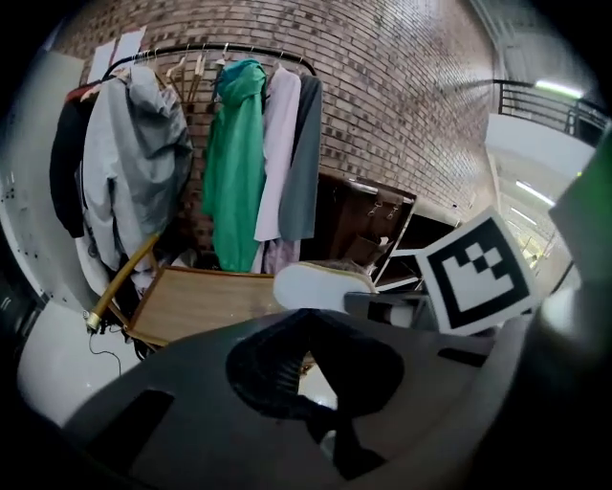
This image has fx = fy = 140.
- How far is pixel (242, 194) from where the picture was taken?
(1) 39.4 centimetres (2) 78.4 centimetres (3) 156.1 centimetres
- (1)
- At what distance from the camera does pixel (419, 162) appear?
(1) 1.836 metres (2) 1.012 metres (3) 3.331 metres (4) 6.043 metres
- (2)
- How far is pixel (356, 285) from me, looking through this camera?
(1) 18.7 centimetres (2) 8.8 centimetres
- (1)
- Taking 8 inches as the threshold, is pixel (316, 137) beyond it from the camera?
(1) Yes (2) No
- (1)
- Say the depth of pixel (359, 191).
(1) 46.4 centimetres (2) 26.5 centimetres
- (1)
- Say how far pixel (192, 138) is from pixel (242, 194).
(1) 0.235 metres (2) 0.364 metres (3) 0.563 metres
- (3)
